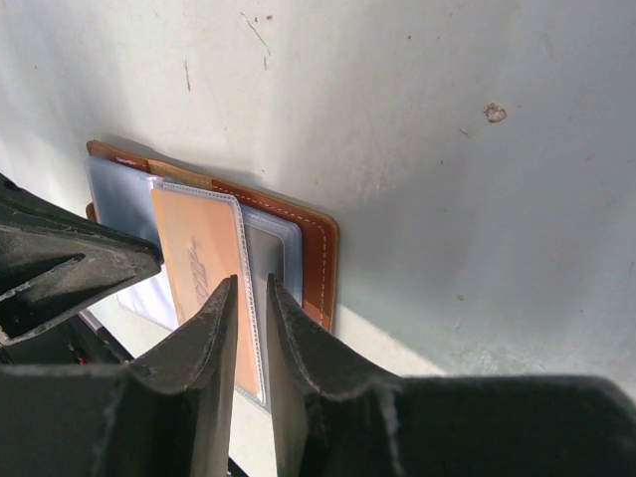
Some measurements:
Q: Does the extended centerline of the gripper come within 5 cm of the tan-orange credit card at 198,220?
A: yes
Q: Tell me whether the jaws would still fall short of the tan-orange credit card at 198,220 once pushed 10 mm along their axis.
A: yes
